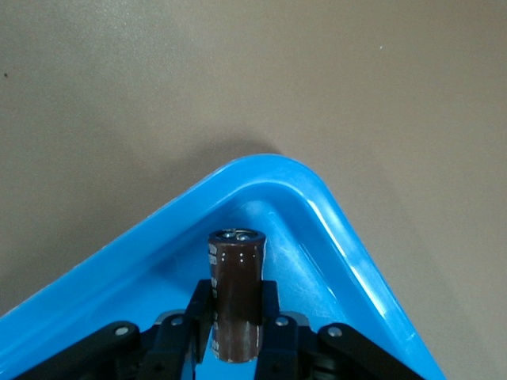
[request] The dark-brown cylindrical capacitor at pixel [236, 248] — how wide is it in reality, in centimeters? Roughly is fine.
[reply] 2 centimeters
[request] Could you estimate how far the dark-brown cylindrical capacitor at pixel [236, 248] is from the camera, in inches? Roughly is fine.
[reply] 5 inches
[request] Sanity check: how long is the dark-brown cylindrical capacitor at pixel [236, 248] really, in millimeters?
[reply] 62 millimeters
